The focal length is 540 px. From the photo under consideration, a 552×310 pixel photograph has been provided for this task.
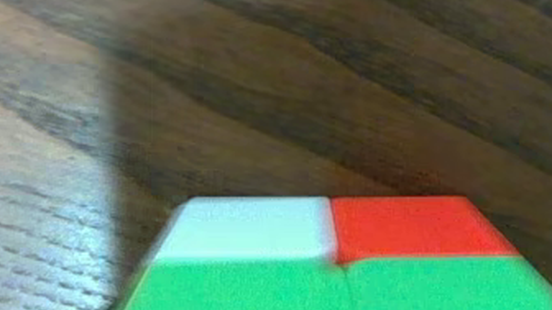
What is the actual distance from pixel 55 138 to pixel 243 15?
3.8 centimetres

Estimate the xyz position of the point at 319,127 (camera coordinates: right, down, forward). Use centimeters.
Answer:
(0.8, -0.5, 9.2)

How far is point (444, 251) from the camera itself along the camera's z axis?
7.3 centimetres

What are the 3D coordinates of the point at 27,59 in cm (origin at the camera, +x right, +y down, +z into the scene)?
(-4.1, -1.6, 9.0)

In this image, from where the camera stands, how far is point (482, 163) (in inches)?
3.64

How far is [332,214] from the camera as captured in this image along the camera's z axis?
8.6 cm

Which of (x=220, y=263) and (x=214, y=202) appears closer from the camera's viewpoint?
(x=220, y=263)

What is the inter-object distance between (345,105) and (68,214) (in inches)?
2.05

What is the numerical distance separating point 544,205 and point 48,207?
0.290 ft

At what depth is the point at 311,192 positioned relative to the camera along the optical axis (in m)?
0.095

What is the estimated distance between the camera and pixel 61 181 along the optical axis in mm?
95

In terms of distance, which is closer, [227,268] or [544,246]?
[227,268]

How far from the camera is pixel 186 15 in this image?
0.088 meters

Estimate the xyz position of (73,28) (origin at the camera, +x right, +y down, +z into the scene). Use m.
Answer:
(-0.033, -0.021, 0.089)

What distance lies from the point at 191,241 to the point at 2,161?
40 mm

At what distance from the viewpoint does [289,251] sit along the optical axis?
0.074 meters

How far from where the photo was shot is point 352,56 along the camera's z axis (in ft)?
0.291

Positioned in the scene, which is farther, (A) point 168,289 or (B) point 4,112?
(B) point 4,112

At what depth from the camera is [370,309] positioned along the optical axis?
0.061 metres

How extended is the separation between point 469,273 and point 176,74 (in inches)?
2.17
